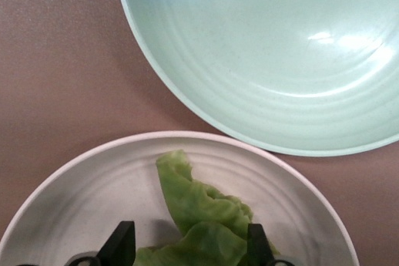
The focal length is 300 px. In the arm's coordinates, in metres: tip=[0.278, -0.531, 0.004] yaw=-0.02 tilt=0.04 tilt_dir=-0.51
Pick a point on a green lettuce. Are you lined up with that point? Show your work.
Green lettuce: pixel (196, 253)
Where the gripper would land: (190, 245)
Error right in the picture ≈ 0.003 m
Error up in the picture ≈ 0.001 m
Picture right, in the arm's axes = (cos(yaw), sin(yaw)) = (cos(-0.02), sin(-0.02)) = (1.000, -0.020)
Picture up, in the arm's axes = (-sin(yaw), cos(yaw)) = (0.020, 1.000)
Move = error right × picture right + error up × picture up = 0.003 × (1.000, -0.020) + 0.001 × (0.020, 1.000) = (0.003, 0.001) m
Goal = tip + move = (0.278, -0.531) + (0.003, 0.001) = (0.281, -0.530) m
Distance to move = √(0.003² + 0.001²) = 0.003 m
Lined up (within 0.02 m)? 0.003 < 0.02, so yes
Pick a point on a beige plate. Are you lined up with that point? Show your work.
Beige plate: pixel (77, 196)
Where the gripper would land: (190, 245)
Error right in the picture ≈ -0.061 m
Error up in the picture ≈ 0.030 m
Picture right, in the arm's axes = (cos(yaw), sin(yaw)) = (cos(-0.02), sin(-0.02)) = (1.000, -0.020)
Picture up, in the arm's axes = (-sin(yaw), cos(yaw)) = (0.020, 1.000)
Move = error right × picture right + error up × picture up = -0.061 × (1.000, -0.020) + 0.030 × (0.020, 1.000) = (-0.060, 0.031) m
Goal = tip + move = (0.278, -0.531) + (-0.060, 0.031) = (0.218, -0.500) m
Distance to move = √((-0.060)² + 0.031²) = 0.068 m
Lined up (within 0.02 m)? 0.068 ≥ 0.02, so no
